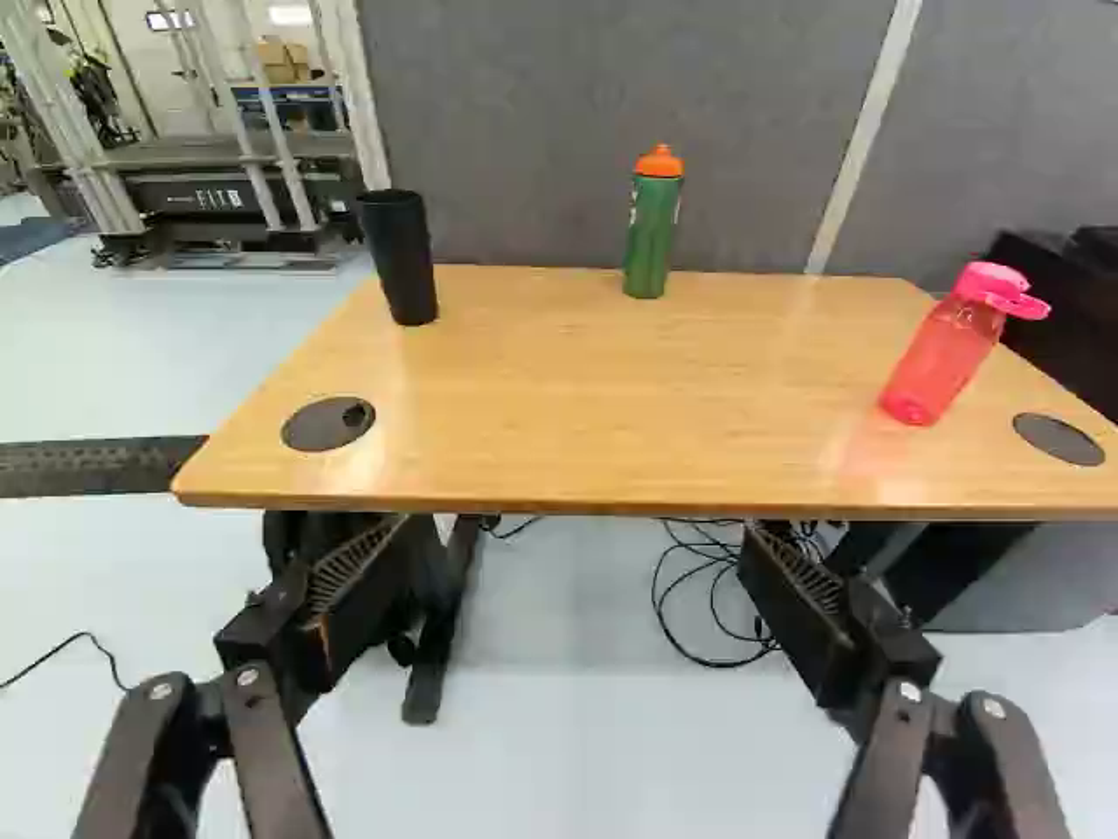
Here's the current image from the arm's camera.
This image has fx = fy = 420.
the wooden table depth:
48.7 cm.
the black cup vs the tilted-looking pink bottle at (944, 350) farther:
The black cup.
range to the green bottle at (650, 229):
64.2 cm.
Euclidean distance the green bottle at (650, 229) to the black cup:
37.0 cm.
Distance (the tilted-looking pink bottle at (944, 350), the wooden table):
37.5 cm.
